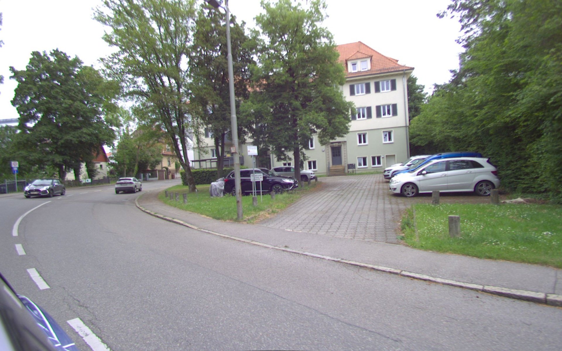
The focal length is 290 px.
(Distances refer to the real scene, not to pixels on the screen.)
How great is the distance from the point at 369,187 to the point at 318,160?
18.7 m

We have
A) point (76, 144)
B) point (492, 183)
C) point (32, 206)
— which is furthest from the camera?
point (76, 144)

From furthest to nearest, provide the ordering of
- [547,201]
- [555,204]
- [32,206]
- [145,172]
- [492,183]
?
[145,172], [32,206], [492,183], [547,201], [555,204]

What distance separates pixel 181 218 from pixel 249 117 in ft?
44.3

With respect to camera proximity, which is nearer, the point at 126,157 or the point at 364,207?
the point at 364,207

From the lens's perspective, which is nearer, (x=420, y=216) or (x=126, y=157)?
(x=420, y=216)

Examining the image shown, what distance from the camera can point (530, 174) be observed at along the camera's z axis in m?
11.4

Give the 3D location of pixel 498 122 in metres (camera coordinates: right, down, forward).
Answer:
(8.02, -1.83, 10.54)

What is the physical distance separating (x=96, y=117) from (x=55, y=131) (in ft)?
16.4

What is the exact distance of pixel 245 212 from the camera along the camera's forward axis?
10628 mm

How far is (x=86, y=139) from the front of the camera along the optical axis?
35004mm

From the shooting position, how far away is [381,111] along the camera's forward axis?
113ft

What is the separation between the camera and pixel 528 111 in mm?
9287

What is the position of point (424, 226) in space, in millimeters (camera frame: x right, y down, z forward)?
(3574, 1218, 7077)

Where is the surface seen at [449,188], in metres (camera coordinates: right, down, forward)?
(7.23, 0.55, 12.24)

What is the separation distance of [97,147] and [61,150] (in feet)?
22.3

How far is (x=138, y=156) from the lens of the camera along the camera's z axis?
53.6 metres

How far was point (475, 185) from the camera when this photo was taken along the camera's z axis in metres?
11.9

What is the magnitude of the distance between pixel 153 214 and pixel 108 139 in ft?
99.8

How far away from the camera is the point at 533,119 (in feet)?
29.5

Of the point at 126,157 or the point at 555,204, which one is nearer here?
the point at 555,204

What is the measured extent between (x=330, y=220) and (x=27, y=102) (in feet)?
138

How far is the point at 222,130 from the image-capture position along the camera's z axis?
26335mm
